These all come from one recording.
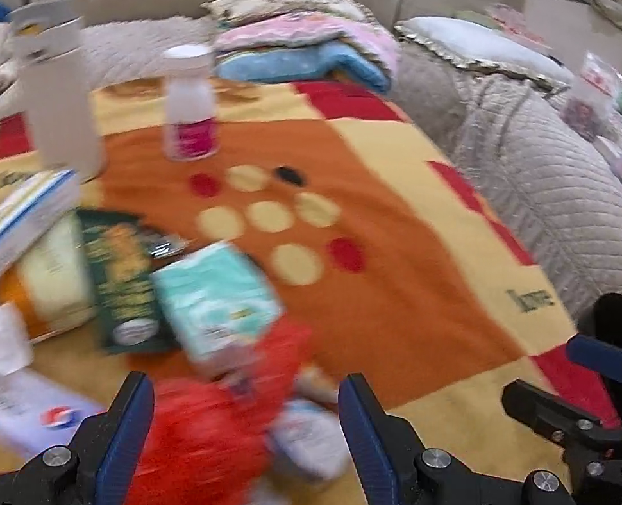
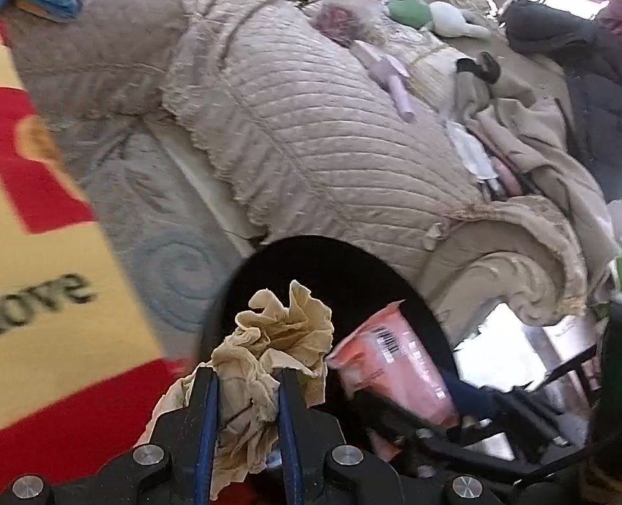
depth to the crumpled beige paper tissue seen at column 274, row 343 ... 0.131m
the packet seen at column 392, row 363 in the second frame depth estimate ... 0.204m
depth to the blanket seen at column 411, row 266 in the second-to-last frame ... 0.296m
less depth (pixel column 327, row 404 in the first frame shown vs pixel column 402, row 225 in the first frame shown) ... Pixel column 327, row 404 in the first frame shown
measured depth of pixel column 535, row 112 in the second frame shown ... 0.886m
